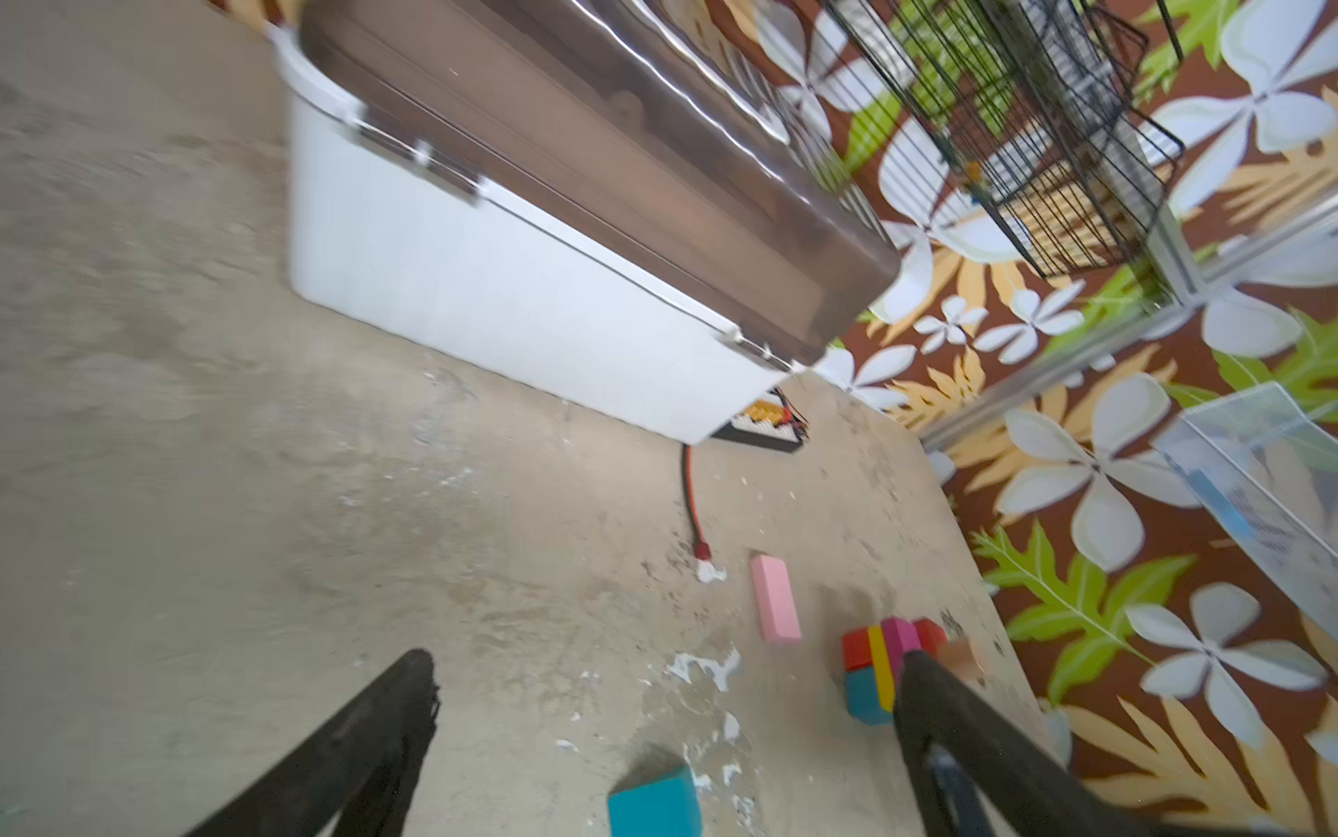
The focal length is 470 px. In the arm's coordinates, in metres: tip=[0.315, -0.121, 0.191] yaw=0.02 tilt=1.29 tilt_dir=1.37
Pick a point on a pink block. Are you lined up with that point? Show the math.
Pink block: at (778, 612)
Spot straight below the gripper: (407, 791)
Offset right in the image ≈ 0.232 m
Offset up in the image ≈ 0.116 m
Image right, in the arm's axes = (cos(yaw), sin(yaw)) = (cos(0.02), sin(0.02)) = (1.000, 0.020)
Image up, in the arm's axes = (-sin(yaw), cos(yaw)) = (-0.020, 1.000)
Move = offset right * image right + offset up * image up = 0.232 * (1.000, 0.020) + 0.116 * (-0.020, 1.000) = (0.230, 0.121) m
Goal = tip + move = (0.315, -0.121) + (0.230, 0.121) = (0.545, 0.000) m
Distance to move = sqrt(0.230^2 + 0.121^2) = 0.260 m
Lined up (within 0.02 m)? 0.260 >= 0.02, so no
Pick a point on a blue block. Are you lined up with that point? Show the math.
Blue block: at (657, 809)
Spot straight below the gripper: (407, 791)
Offset right in the image ≈ 0.117 m
Offset up in the image ≈ -0.002 m
Image right, in the arm's axes = (cos(yaw), sin(yaw)) = (cos(0.02), sin(0.02)) = (1.000, 0.020)
Image up, in the arm's axes = (-sin(yaw), cos(yaw)) = (-0.020, 1.000)
Move = offset right * image right + offset up * image up = 0.117 * (1.000, 0.020) + (-0.002) * (-0.020, 1.000) = (0.117, 0.000) m
Goal = tip + move = (0.315, -0.121) + (0.117, 0.000) = (0.432, -0.121) m
Distance to move = sqrt(0.117^2 + 0.000^2) = 0.117 m
Lined up (within 0.02 m)? 0.117 >= 0.02, so no
